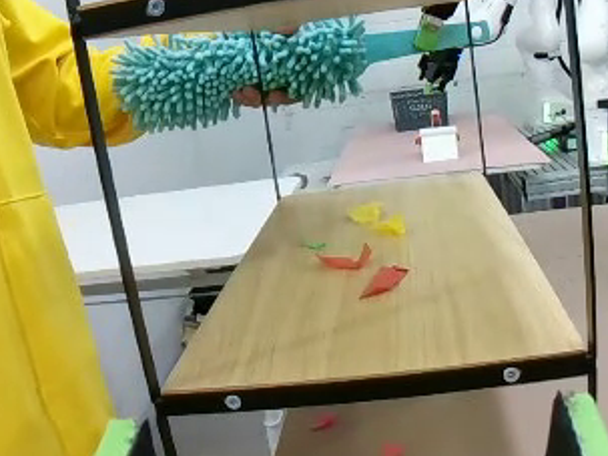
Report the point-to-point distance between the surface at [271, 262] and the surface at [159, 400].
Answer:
18.5 cm
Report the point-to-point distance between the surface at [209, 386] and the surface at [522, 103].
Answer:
310.9 cm
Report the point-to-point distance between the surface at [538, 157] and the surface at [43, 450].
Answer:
165.2 cm
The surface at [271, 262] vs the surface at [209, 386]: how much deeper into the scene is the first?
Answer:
16.8 cm
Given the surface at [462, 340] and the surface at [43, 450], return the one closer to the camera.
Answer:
the surface at [462, 340]
